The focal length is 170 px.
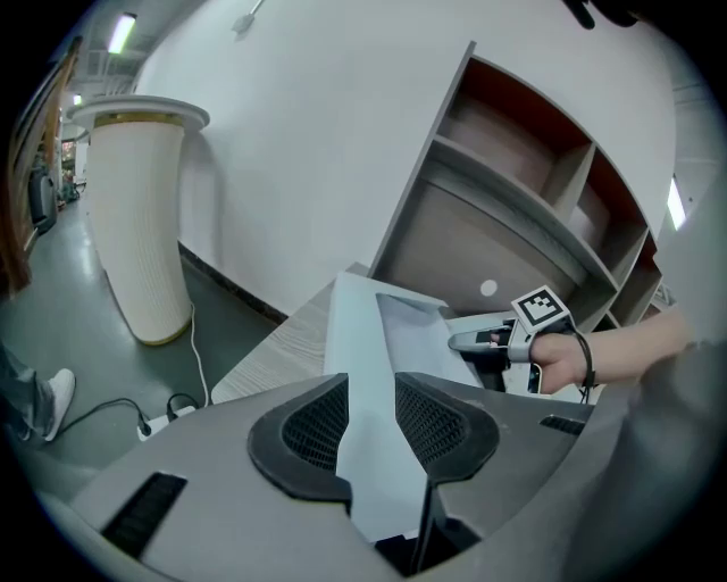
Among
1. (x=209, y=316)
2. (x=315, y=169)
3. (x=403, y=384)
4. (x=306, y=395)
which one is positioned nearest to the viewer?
(x=306, y=395)

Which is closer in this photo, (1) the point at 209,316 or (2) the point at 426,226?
(2) the point at 426,226

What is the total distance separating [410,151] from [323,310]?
421 millimetres

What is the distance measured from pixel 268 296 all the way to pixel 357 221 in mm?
503

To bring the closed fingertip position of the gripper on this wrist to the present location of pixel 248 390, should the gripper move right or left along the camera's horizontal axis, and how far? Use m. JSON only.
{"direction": "left", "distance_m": 0.133}

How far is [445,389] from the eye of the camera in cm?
8.0

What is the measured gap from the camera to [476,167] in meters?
0.249

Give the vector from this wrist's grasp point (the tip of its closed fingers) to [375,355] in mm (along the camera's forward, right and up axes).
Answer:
(65, 1, -15)

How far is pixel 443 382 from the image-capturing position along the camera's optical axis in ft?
0.291

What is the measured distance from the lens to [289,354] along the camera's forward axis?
0.198 meters

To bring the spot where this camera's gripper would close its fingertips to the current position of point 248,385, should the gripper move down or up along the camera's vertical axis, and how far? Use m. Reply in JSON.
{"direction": "down", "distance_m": 0.049}

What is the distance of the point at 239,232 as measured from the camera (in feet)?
1.916

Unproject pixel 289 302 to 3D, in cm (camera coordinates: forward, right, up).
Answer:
(65.9, -31.4, -5.0)

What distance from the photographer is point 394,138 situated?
13.38 inches

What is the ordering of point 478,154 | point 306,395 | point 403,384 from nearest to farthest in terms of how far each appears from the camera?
point 306,395, point 403,384, point 478,154

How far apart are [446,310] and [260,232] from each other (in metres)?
0.686

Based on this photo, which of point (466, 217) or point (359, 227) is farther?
point (359, 227)

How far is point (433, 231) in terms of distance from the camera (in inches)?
16.28

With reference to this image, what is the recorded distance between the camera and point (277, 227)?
53.0cm

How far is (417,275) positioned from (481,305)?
0.217 meters

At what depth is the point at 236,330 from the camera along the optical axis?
67.4 centimetres

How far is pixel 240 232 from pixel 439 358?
791 mm

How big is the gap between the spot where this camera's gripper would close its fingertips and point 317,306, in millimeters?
201

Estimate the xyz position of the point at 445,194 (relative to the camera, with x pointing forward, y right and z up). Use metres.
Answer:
(0.366, 0.193, 0.234)

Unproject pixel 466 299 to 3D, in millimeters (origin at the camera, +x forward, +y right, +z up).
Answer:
(464, 294, -26)

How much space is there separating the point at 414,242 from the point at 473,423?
439 millimetres

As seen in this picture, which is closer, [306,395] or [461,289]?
[306,395]
